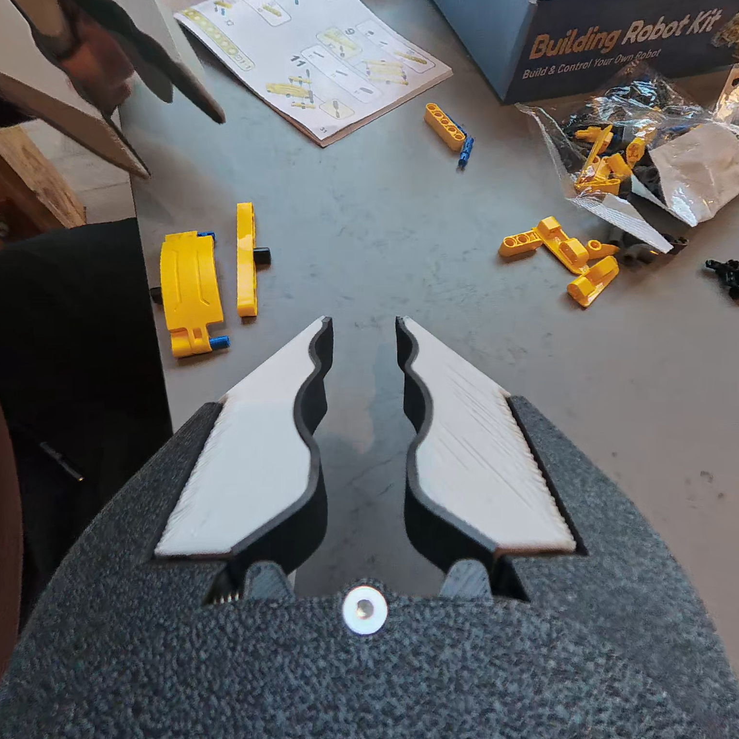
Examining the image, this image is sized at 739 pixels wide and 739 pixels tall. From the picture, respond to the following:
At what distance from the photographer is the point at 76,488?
231mm

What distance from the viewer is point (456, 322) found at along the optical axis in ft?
0.640

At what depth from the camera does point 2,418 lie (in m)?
0.233

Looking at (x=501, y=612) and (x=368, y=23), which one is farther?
(x=368, y=23)

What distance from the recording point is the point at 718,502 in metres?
0.165

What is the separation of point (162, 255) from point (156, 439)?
12.3 cm

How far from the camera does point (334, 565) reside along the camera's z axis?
0.486 feet

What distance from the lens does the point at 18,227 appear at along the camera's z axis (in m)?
0.867

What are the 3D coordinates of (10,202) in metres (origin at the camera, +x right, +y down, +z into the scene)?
(-0.770, -0.357, 0.820)

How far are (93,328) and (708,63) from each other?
0.504 metres

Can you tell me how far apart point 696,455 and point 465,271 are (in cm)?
13.4

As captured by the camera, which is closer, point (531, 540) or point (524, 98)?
point (531, 540)

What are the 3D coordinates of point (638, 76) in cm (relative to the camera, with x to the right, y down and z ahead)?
(18.0, -19.6, 25.7)

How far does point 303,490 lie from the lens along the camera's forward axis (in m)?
0.073

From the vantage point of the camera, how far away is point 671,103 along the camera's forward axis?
0.820 feet

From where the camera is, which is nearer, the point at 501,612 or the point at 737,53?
the point at 501,612

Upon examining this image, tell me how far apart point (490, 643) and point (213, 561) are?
0.042 meters
